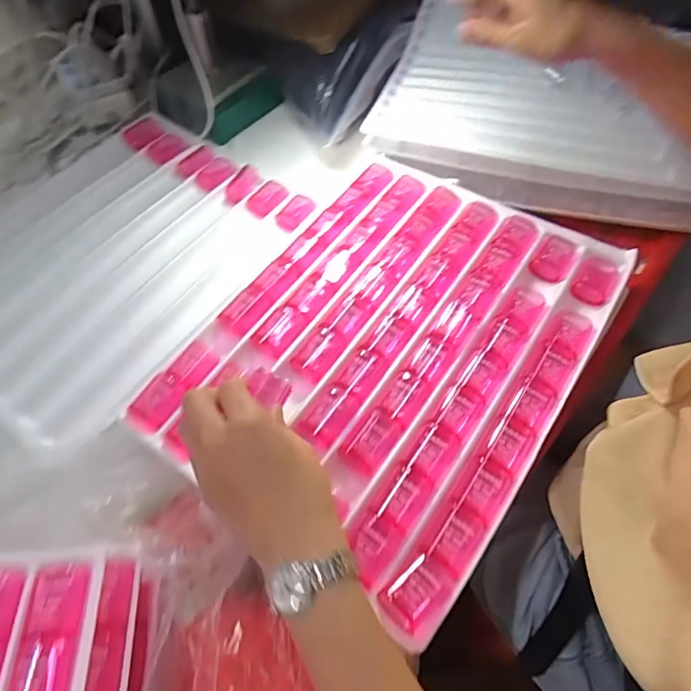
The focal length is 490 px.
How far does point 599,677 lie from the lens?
1.200 feet

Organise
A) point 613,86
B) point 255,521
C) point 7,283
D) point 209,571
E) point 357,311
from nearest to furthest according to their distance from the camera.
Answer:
point 255,521, point 209,571, point 357,311, point 7,283, point 613,86

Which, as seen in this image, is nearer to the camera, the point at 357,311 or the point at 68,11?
the point at 357,311

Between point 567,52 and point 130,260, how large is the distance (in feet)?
1.520

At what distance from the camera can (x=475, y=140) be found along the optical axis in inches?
21.22

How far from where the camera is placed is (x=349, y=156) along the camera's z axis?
0.626 metres

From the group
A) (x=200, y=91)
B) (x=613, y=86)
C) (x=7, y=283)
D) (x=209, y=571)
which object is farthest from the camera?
(x=200, y=91)

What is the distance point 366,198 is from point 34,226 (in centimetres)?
37.7

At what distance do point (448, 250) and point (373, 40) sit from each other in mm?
345

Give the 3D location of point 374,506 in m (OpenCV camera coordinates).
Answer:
(0.020, 0.113, 0.341)

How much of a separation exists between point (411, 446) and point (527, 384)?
0.357 ft

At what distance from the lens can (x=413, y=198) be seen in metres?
0.526

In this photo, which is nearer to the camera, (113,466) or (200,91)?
(113,466)

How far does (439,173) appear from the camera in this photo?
0.550 m

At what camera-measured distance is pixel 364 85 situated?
62.3 cm

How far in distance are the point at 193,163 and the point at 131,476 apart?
0.408 m

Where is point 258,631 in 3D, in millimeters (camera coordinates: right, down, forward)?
(-62, 204, 344)

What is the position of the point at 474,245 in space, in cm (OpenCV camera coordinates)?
(12.6, -9.8, 48.0)

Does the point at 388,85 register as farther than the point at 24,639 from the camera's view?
Yes

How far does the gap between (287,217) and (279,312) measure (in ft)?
0.570

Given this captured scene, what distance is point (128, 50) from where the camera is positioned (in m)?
0.700

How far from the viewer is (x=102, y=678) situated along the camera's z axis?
28.9 centimetres

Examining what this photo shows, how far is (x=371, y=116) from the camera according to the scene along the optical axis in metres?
0.566
